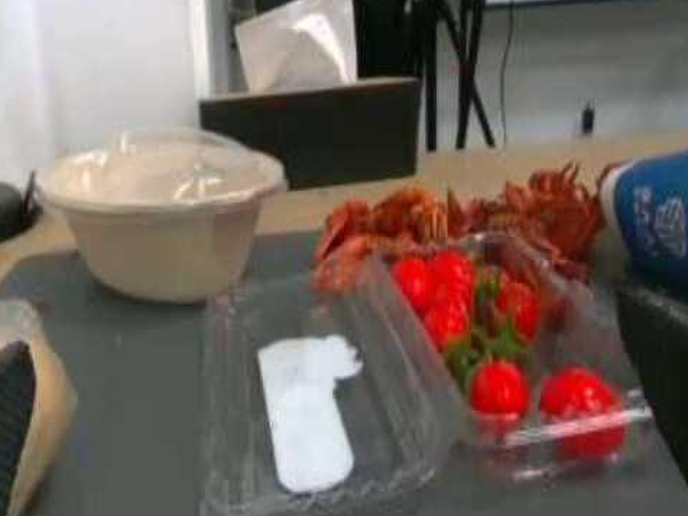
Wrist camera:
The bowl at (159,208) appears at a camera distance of 446 mm.
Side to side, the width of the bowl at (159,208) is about 126 mm.
